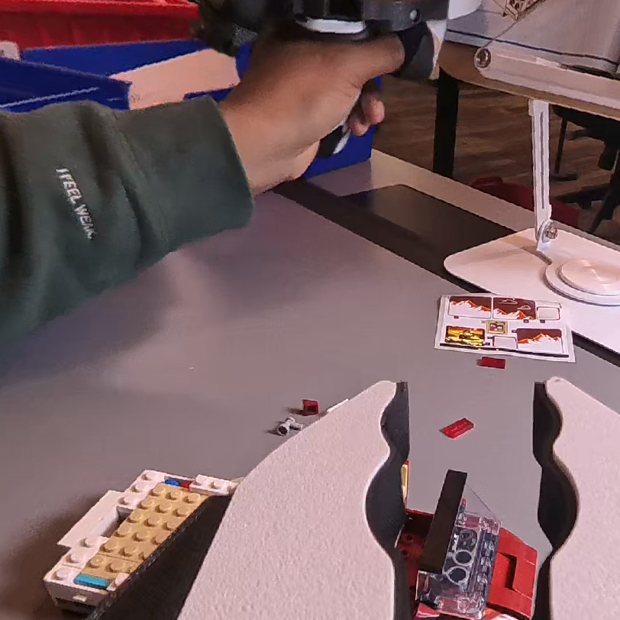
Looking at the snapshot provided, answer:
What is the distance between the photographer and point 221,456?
33.1 cm

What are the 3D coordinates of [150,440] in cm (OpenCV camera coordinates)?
(-8.0, 7.3, 34.6)

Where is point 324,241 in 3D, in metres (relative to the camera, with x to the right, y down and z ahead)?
(0.018, -0.054, 0.582)

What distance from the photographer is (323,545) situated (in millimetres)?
82

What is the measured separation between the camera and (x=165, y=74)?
80.3cm

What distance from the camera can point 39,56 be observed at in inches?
28.50

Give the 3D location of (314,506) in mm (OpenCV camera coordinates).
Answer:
(1, 30, 91)

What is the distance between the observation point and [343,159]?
774 mm

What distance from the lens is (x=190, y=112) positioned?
402 mm

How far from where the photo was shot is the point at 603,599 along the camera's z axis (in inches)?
2.55

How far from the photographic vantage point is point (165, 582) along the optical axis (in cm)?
8.1

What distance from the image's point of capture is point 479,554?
20.6 cm
